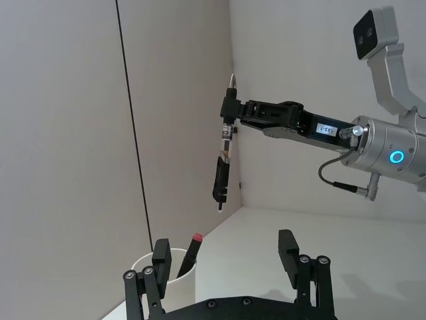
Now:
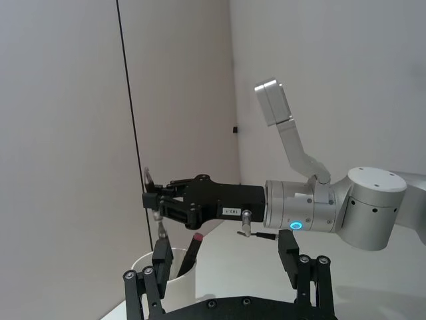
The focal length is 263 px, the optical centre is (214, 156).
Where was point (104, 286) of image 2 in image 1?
[105, 286]
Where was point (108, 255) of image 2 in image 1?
[109, 256]
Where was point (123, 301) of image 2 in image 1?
[123, 301]
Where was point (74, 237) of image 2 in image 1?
[75, 238]
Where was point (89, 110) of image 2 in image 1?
[88, 111]
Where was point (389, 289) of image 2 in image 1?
[389, 288]
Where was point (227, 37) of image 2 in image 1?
[227, 36]
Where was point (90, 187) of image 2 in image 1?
[90, 187]
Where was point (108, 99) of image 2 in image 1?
[108, 100]
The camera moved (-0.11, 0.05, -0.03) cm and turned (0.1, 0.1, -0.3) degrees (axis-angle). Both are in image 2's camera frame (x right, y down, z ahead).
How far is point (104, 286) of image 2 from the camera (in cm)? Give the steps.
In image 1: (105, 286)
Lens distortion: small
With the camera's turn undone = (105, 286) rotated by (-0.1, -0.1, 0.3) degrees = (104, 286)
Parallax in x = 104 - 104 = 0 px, too small to triangulate
Estimated depth ~ 43.2 cm
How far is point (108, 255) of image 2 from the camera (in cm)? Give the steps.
In image 1: (109, 256)
Lens distortion: small
With the camera's turn undone = (109, 256) rotated by (-0.1, -0.1, 0.3) degrees = (108, 256)
Parallax in y = 256 - 255 = 1 px, too small to triangulate
Estimated depth ~ 43.7 cm
